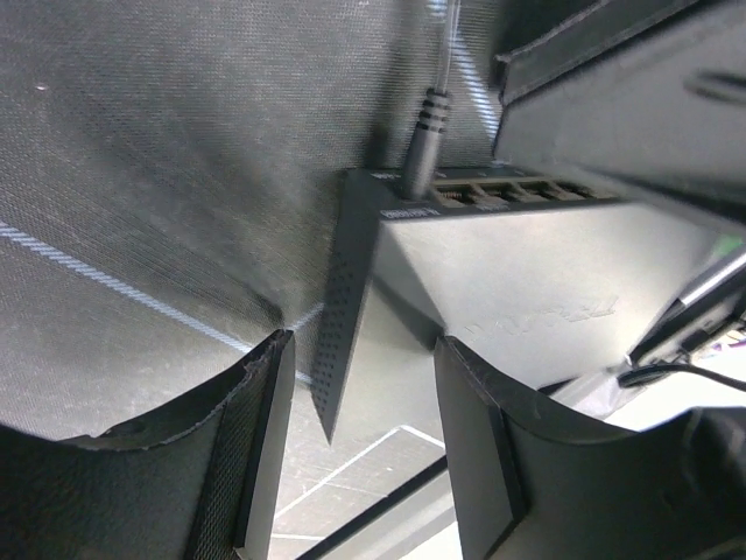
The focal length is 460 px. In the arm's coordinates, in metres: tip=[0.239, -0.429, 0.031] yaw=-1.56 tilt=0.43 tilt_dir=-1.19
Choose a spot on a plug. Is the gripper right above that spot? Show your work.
Plug: pixel (422, 146)
Where the gripper would land: (363, 338)
Gap right in the picture ≈ 0.015 m
Gap up in the picture ≈ 0.065 m
Picture right, in the arm's axes = (cos(yaw), sin(yaw)) = (cos(-1.56), sin(-1.56)) = (0.011, -1.000)
Picture up, in the arm's axes = (-sin(yaw), cos(yaw)) = (1.000, 0.011)
Move = gap right * picture right + gap up * picture up = 0.015 * (0.011, -1.000) + 0.065 * (1.000, 0.011) = (0.065, -0.014) m
Goal = tip + move = (0.239, -0.429) + (0.065, -0.014) = (0.304, -0.443) m
Length of the move = sqrt(0.065^2 + (-0.014)^2) = 0.066 m
Lined up (within 0.02 m)? 0.066 >= 0.02, so no
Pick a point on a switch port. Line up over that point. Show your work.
Switch port: pixel (472, 195)
Where the gripper would land: (363, 338)
Gap right in the picture ≈ 0.031 m
Gap up in the picture ≈ 0.049 m
Picture right, in the arm's axes = (cos(yaw), sin(yaw)) = (cos(-1.56), sin(-1.56)) = (0.011, -1.000)
Picture up, in the arm's axes = (-sin(yaw), cos(yaw)) = (1.000, 0.011)
Move = gap right * picture right + gap up * picture up = 0.031 * (0.011, -1.000) + 0.049 * (1.000, 0.011) = (0.049, -0.030) m
Goal = tip + move = (0.239, -0.429) + (0.049, -0.030) = (0.288, -0.459) m
Length of the move = sqrt(0.049^2 + (-0.030)^2) = 0.057 m
Lined up before moving (within 0.02 m)? 0.057 >= 0.02, so no
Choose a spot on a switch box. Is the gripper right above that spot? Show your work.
Switch box: pixel (525, 280)
Where the gripper would land: (363, 338)
Gap right in the picture ≈ 0.049 m
Gap up in the picture ≈ 0.018 m
Picture right, in the arm's axes = (cos(yaw), sin(yaw)) = (cos(-1.56), sin(-1.56)) = (0.011, -1.000)
Picture up, in the arm's axes = (-sin(yaw), cos(yaw)) = (1.000, 0.011)
Move = gap right * picture right + gap up * picture up = 0.049 * (0.011, -1.000) + 0.018 * (1.000, 0.011) = (0.019, -0.049) m
Goal = tip + move = (0.239, -0.429) + (0.019, -0.049) = (0.258, -0.478) m
Length of the move = sqrt(0.019^2 + (-0.049)^2) = 0.053 m
Lined up (within 0.02 m)? 0.053 >= 0.02, so no
